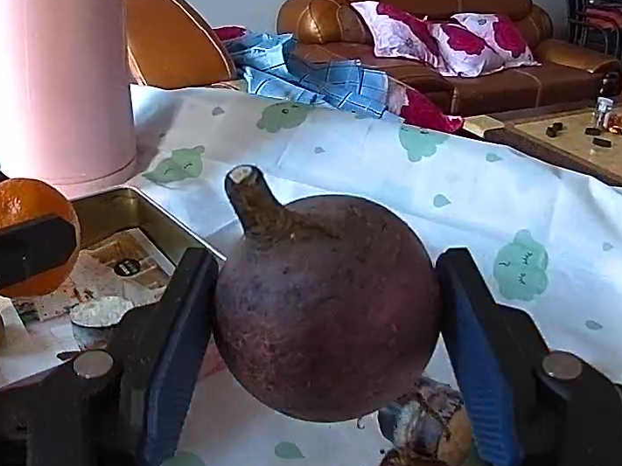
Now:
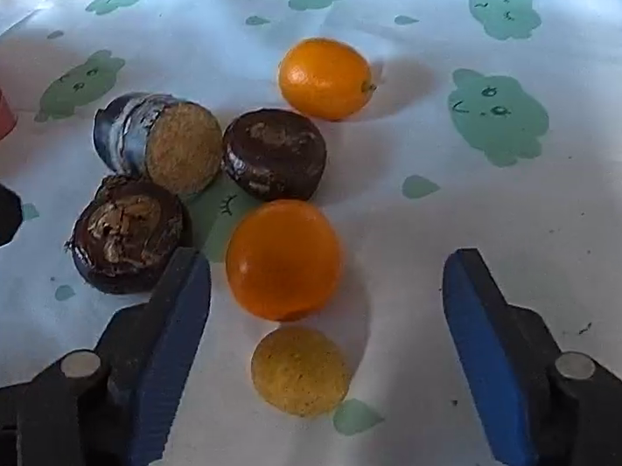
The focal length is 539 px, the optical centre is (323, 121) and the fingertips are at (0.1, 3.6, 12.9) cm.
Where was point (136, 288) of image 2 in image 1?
out of view
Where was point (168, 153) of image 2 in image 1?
[449, 437]
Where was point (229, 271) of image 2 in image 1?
out of view
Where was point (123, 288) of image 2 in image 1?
out of view
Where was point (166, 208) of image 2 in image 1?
out of view
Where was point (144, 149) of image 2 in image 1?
[438, 433]
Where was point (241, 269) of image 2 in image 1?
out of view
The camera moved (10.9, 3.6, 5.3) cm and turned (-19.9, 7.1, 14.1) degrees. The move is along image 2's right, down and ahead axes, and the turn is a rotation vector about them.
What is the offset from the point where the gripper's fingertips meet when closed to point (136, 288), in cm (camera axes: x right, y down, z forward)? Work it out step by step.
Match in image 1: out of view, so can't triangulate
Estimated depth ~ 16.5 cm
Right of the camera ~ -6.2 cm
Down from the camera ~ 5.6 cm
From the fingertips = (right, down, depth) - fingertips = (-6.2, 5.6, 16.5) - (0.1, 3.6, 12.9) = (-6.3, 2.0, 3.6) cm
Between the fingers? no
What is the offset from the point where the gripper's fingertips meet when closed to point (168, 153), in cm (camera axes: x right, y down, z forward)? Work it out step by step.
Match in image 1: (449, 437)
Lens distortion: too large to triangulate
Estimated depth ~ 19.0 cm
Right of the camera ~ -5.6 cm
Down from the camera ~ 1.2 cm
From the fingertips = (right, down, depth) - fingertips = (-5.6, 1.2, 19.0) - (0.1, 3.6, 12.9) = (-5.7, -2.4, 6.1) cm
Between the fingers? no
